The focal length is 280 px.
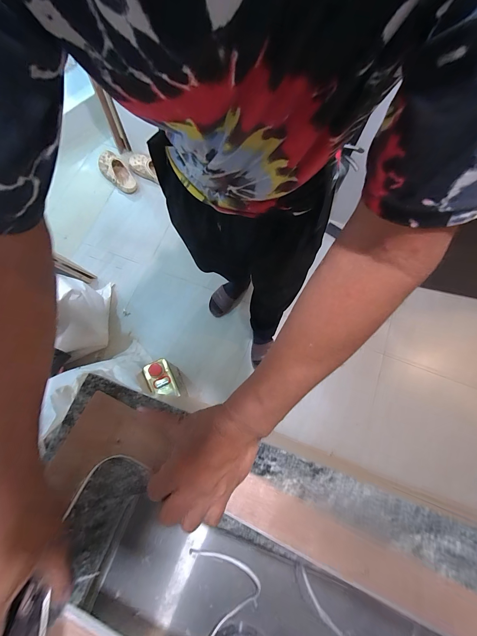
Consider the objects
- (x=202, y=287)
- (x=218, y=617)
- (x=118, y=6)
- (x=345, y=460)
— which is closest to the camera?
(x=118, y=6)

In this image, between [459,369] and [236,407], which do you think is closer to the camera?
[236,407]

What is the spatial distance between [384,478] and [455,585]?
0.896 m

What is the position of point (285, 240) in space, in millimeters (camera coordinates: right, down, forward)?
(104, -171, 617)

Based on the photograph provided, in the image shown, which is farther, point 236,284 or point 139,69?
point 236,284

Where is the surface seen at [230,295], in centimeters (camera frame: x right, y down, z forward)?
(-3.5, -10.3, 130.2)

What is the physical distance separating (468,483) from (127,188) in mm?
2047

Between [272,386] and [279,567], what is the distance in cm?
42.9

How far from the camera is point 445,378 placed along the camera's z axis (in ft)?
4.962

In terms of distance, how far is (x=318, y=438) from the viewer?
120.6 centimetres

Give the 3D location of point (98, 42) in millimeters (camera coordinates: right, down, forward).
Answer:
(-94, -184, 188)

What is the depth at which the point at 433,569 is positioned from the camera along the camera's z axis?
313 millimetres

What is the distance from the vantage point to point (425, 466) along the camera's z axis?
46.45 inches

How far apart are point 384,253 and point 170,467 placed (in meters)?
0.279

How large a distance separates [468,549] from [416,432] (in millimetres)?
1109

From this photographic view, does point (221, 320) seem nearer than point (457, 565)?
No

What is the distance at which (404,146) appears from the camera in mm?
171

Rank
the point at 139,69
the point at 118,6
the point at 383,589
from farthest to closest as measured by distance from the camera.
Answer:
the point at 383,589 > the point at 139,69 > the point at 118,6

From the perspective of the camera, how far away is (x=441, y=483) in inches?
45.04

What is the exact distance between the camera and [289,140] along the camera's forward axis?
287mm

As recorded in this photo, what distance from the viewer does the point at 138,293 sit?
132.4 cm

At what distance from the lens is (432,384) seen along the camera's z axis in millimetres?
1508

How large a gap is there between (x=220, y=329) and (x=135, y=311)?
1.321 ft
